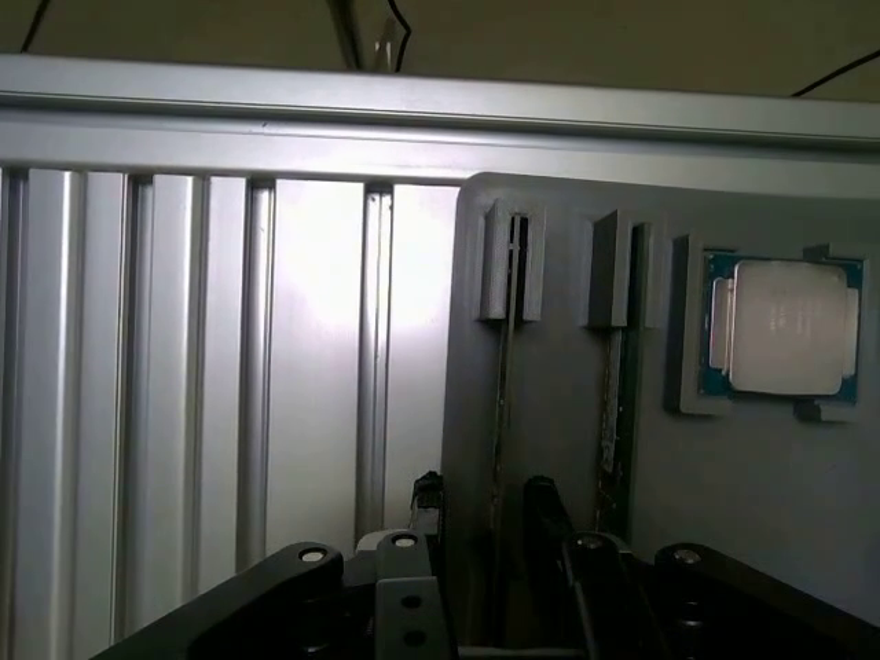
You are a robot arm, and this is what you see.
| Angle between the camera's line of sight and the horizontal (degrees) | 87 |
